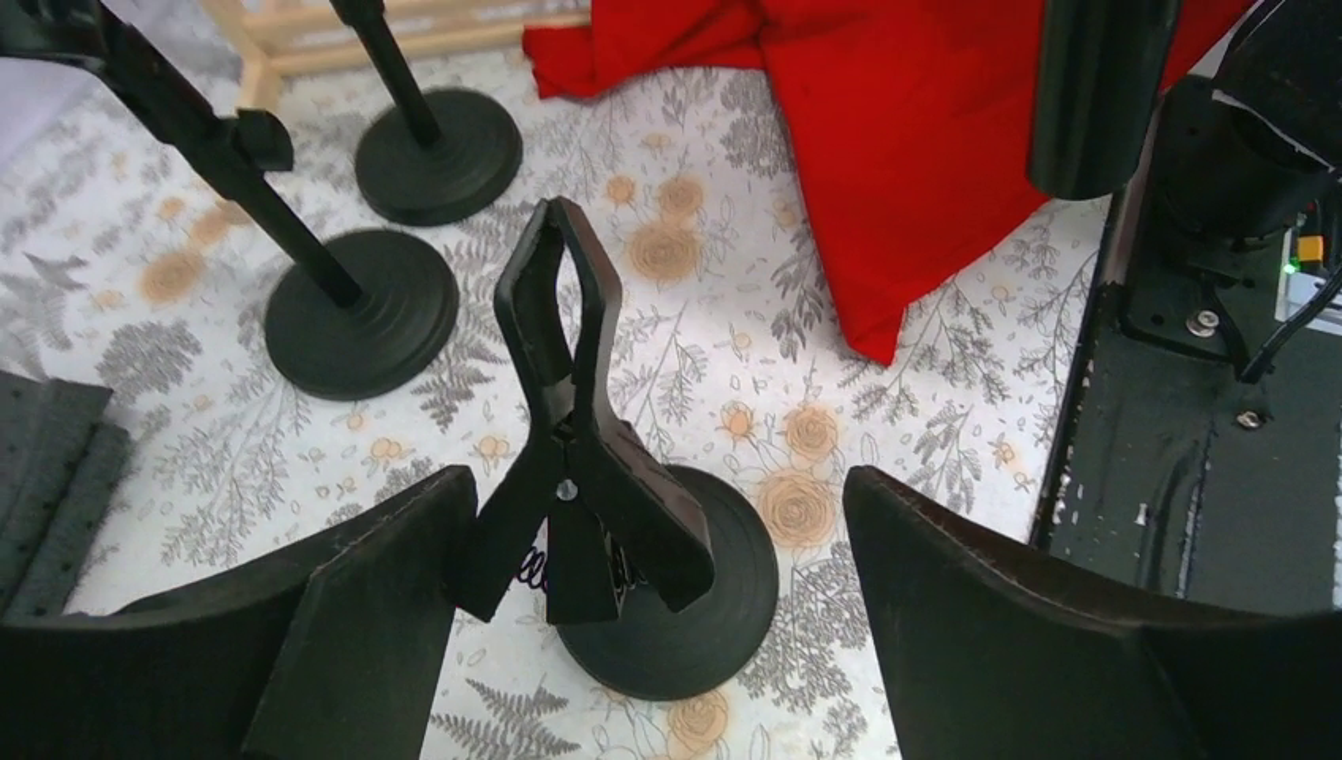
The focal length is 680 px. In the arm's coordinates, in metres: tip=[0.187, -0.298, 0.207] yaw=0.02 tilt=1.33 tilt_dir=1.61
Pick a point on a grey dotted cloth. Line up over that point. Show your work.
Grey dotted cloth: pixel (62, 450)
Spot straight below the gripper: (664, 472)
Gap right in the picture ≈ -0.323 m
Gap up in the picture ≈ 0.073 m
Picture right, in the arm's axes = (cos(yaw), sin(yaw)) = (cos(0.02), sin(0.02)) = (1.000, 0.020)
Picture up, in the arm's axes = (-sin(yaw), cos(yaw)) = (-0.020, 1.000)
Move = gap right × picture right + gap up × picture up = -0.323 × (1.000, 0.020) + 0.073 × (-0.020, 1.000) = (-0.324, 0.067) m
Goal = tip + move = (0.187, -0.298) + (-0.324, 0.067) = (-0.137, -0.231) m
Distance to move = √((-0.324)² + 0.067²) = 0.331 m
Lined up before moving (within 0.02 m)? 0.331 ≥ 0.02, so no
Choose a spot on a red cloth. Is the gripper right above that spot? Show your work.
Red cloth: pixel (901, 75)
Spot straight below the gripper: (664, 472)
Gap right in the picture ≈ 0.137 m
Gap up in the picture ≈ 0.329 m
Picture right, in the arm's axes = (cos(yaw), sin(yaw)) = (cos(0.02), sin(0.02)) = (1.000, 0.020)
Picture up, in the arm's axes = (-sin(yaw), cos(yaw)) = (-0.020, 1.000)
Move = gap right × picture right + gap up × picture up = 0.137 × (1.000, 0.020) + 0.329 × (-0.020, 1.000) = (0.130, 0.332) m
Goal = tip + move = (0.187, -0.298) + (0.130, 0.332) = (0.317, 0.034) m
Distance to move = √(0.130² + 0.332²) = 0.357 m
Lined up (within 0.02 m)? 0.357 ≥ 0.02, so no
